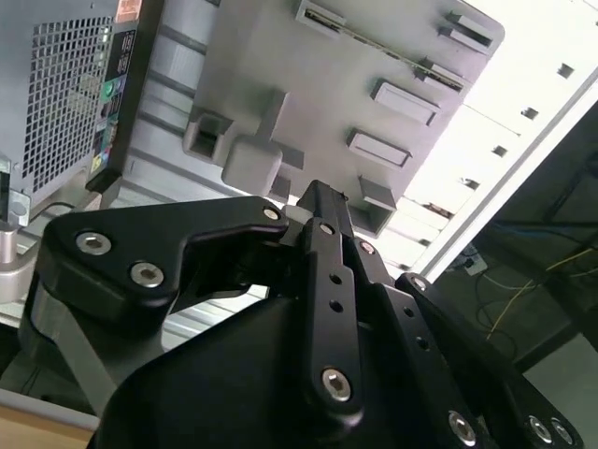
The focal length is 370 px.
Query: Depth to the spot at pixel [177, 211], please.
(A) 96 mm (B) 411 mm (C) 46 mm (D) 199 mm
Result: A
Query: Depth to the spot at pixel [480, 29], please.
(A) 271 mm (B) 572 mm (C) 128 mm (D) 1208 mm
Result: A
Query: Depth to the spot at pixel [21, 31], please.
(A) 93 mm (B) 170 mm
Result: B
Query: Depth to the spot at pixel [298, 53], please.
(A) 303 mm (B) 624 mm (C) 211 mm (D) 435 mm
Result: A
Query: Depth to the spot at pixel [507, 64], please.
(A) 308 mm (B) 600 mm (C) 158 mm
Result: A
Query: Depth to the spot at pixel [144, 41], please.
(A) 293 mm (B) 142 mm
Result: A
